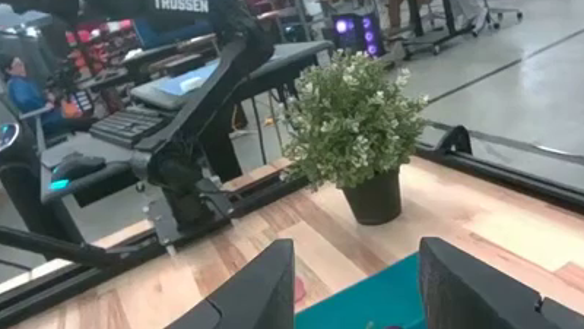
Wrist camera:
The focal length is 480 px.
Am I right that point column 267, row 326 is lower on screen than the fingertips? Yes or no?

Yes.

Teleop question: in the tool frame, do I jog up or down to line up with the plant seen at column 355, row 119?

Down.

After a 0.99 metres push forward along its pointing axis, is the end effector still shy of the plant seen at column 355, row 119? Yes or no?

No.

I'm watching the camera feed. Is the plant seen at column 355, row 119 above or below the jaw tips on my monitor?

Above.

